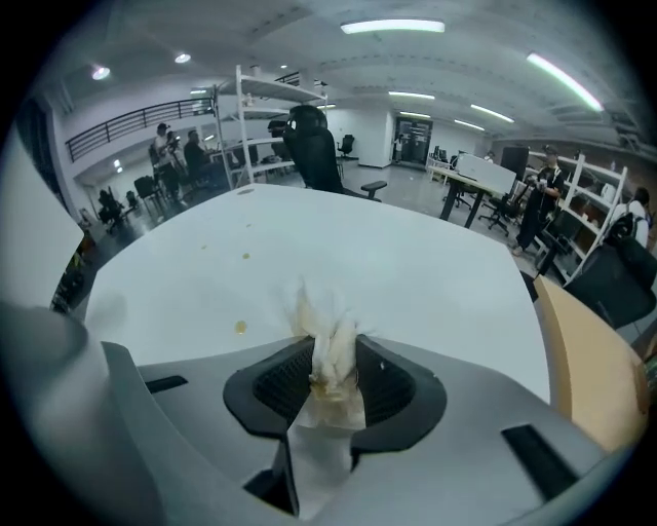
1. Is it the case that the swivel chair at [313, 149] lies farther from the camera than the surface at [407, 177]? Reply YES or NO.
NO
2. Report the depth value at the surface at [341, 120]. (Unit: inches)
178.6 in
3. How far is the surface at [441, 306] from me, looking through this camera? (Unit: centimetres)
13.4 cm
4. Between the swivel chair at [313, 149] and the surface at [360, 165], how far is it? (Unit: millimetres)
5865 mm
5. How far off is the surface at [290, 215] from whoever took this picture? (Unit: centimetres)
28.4 cm
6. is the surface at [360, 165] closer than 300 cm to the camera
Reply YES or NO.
NO
